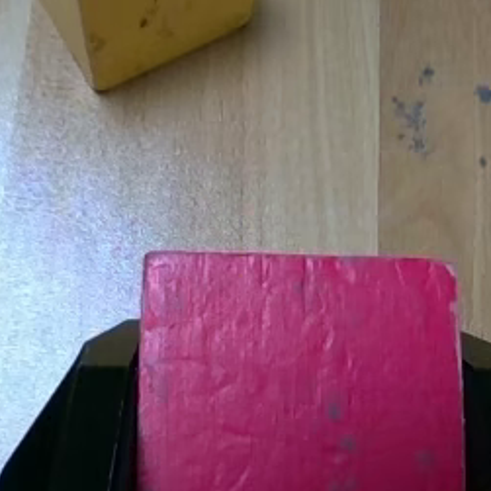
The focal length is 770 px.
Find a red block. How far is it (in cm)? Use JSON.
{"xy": [298, 456], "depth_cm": 10.0}
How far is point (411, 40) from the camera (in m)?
0.19
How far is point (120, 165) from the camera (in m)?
0.18
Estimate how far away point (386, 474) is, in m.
0.10
